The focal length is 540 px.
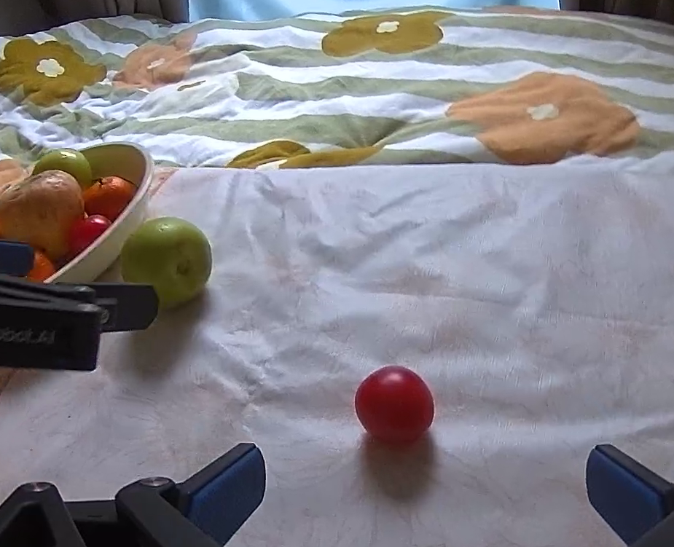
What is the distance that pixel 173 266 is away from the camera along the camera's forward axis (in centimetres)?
28.9

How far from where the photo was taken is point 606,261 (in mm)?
271

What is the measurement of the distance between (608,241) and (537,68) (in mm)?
711

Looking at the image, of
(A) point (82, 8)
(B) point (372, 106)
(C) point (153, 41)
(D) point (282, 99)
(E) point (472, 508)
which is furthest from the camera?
(A) point (82, 8)

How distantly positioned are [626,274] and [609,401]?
0.275ft

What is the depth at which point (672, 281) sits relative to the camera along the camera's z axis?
24.9cm

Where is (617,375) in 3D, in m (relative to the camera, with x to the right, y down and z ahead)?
(0.125, 0.045, 0.218)

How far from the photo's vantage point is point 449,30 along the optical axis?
3.344ft

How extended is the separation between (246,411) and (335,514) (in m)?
0.069

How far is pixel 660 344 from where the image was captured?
0.224m

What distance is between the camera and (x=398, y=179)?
36.3cm

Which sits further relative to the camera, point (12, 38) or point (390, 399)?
point (12, 38)

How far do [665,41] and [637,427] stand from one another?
3.584 ft

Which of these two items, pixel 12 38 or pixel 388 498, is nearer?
pixel 388 498

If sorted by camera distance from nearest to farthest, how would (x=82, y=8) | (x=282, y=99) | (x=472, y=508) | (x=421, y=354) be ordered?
(x=472, y=508) < (x=421, y=354) < (x=282, y=99) < (x=82, y=8)

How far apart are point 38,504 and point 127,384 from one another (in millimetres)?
208

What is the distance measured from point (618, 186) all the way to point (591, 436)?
0.190 metres

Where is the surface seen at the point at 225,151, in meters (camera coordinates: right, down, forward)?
(-0.185, -0.201, 0.865)

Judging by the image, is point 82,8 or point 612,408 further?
point 82,8

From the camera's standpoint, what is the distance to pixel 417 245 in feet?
1.011

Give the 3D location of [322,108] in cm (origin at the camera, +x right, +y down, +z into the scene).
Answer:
(-3.0, -27.8, 88.7)

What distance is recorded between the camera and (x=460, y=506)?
193 mm

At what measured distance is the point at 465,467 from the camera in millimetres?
205
